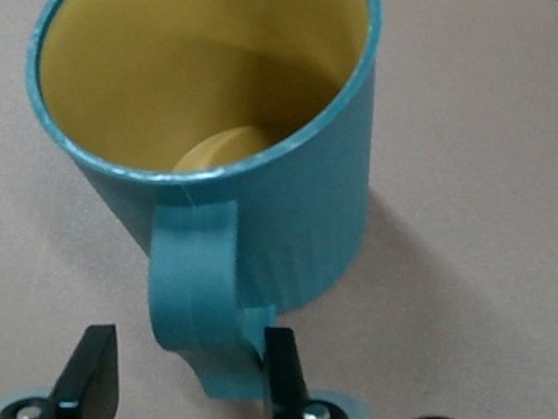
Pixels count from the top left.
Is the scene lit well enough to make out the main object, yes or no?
Yes
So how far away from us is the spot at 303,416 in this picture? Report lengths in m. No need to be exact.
around 0.12 metres
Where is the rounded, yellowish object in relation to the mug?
The rounded, yellowish object is inside the mug.
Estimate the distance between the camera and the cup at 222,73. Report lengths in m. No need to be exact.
around 0.20 metres
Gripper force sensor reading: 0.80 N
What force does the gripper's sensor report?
0.80 N
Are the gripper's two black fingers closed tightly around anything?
No, they are open
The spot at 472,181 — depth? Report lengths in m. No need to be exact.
around 0.23 metres
